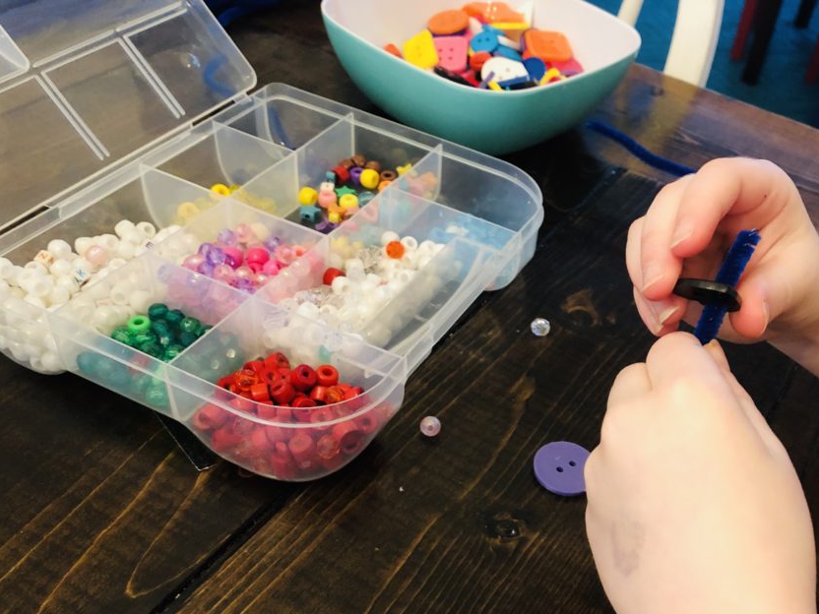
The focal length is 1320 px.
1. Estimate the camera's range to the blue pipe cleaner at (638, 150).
Estimated at 24.8 in.
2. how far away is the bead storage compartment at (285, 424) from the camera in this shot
That's 17.0 in.
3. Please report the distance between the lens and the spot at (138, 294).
Approximately 19.5 in.
